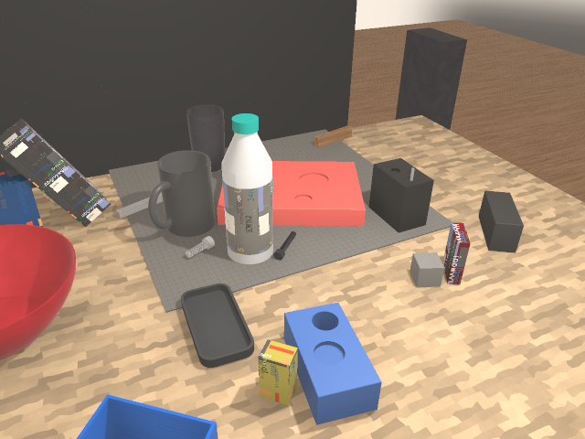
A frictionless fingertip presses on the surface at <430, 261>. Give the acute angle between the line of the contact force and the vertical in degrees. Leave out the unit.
0
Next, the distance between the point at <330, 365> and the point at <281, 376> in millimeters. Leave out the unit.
46
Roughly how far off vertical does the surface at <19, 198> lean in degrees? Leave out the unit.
0
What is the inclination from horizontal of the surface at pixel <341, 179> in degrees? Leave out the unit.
0
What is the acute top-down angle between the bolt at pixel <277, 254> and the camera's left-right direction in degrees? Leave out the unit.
69
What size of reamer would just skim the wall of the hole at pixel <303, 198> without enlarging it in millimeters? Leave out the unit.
25
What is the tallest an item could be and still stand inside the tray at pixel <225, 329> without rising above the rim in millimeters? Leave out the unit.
8
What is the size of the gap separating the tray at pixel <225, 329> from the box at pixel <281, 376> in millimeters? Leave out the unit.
34
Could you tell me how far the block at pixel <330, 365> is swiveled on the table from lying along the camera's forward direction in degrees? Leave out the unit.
17
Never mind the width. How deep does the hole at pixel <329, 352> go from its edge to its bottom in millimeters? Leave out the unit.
5
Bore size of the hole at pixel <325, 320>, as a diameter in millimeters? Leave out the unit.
27
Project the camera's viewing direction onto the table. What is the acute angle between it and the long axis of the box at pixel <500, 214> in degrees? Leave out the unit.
8
